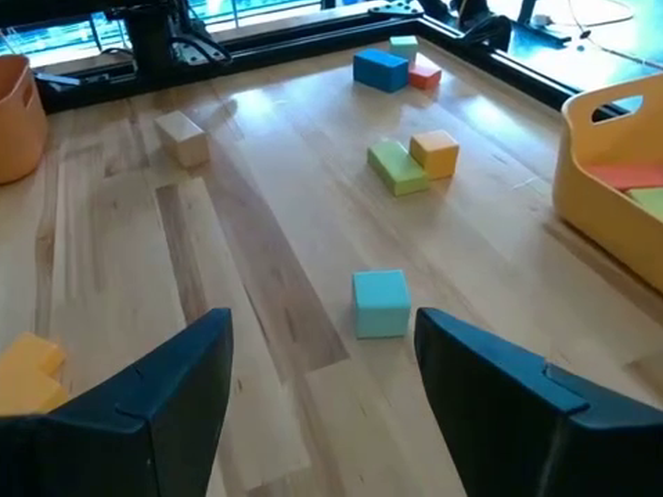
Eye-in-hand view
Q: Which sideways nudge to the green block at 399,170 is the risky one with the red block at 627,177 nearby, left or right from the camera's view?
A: right
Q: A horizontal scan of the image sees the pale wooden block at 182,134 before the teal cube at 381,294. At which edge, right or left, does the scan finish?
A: right
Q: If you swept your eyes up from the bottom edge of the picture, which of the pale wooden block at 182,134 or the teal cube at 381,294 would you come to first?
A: the teal cube
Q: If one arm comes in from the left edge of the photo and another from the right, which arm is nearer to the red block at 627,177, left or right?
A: right
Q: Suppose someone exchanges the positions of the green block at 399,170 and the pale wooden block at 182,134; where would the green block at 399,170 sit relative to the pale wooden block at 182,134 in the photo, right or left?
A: left
